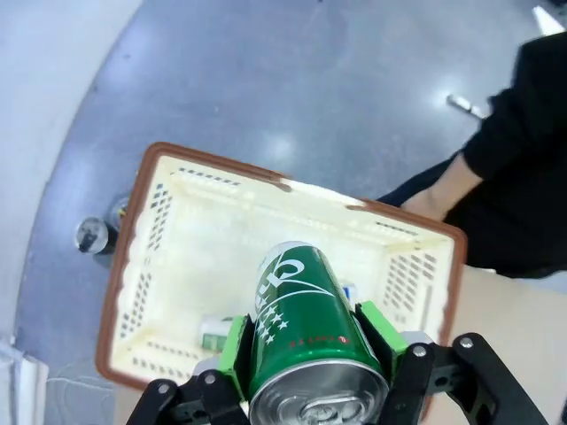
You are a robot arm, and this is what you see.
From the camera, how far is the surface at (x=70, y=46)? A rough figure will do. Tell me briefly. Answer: The camera is 5 ft from the surface at (x=70, y=46).
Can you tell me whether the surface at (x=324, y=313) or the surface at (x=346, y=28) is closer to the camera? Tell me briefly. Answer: Going with the surface at (x=324, y=313).
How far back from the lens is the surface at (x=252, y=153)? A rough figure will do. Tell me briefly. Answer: The surface at (x=252, y=153) sits about 5 ft away.
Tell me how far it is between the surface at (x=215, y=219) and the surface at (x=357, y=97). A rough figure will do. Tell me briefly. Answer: ~5 ft
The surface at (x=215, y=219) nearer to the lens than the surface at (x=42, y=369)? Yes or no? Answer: yes
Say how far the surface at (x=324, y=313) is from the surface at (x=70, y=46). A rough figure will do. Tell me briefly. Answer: It comes to 7 ft.
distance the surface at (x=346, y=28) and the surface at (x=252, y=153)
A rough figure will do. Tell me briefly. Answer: Estimated: 3 ft.
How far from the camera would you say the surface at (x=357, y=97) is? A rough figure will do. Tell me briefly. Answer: About 5 ft from the camera.
